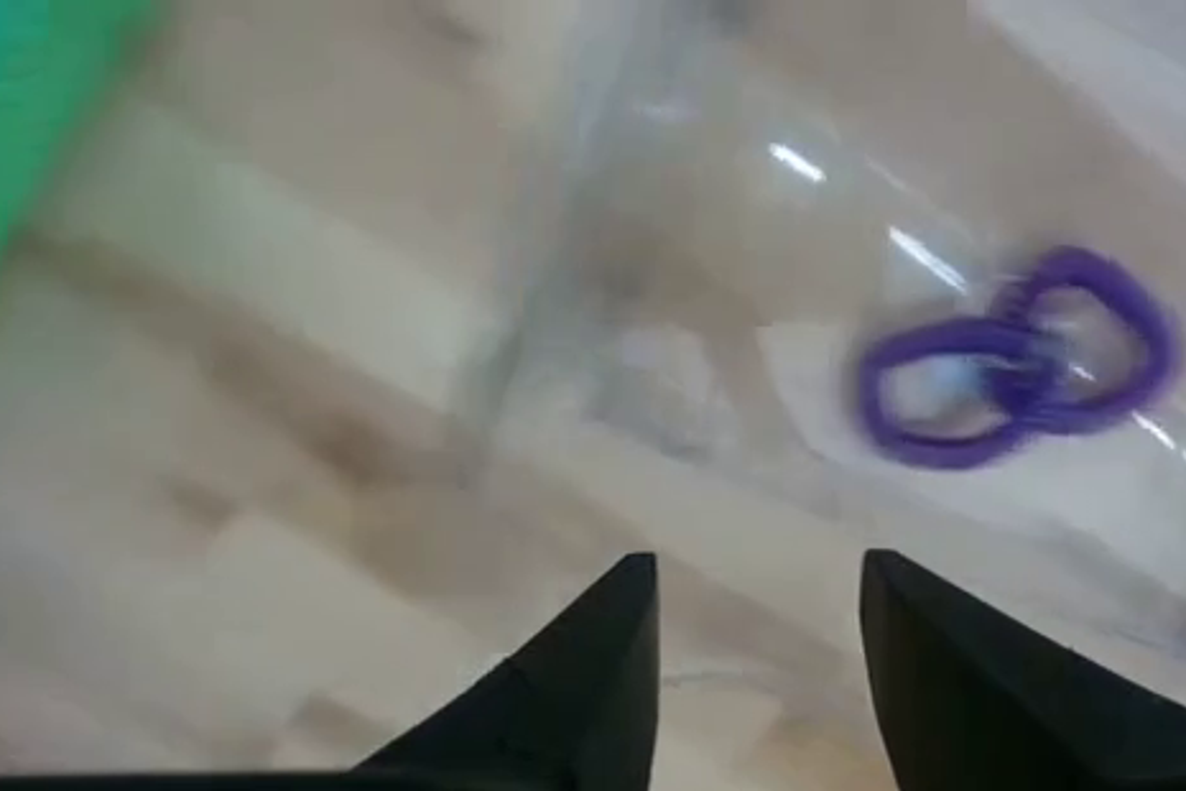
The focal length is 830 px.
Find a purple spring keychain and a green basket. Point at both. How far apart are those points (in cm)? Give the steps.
Purple spring keychain: at (1003, 340), depth ≈ 21.3 cm
Green basket: at (1, 65), depth ≈ 14.8 cm
Offset across the image ≈ 20.8 cm
Depth offset = 21.3 − 14.8 = 6.5 cm
Total distance = √(offset across the image² + depth offset²) = √(20.8² + 6.5²) = 21.8 cm
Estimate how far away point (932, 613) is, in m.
0.085
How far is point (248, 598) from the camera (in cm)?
24.8
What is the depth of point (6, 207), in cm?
19.6
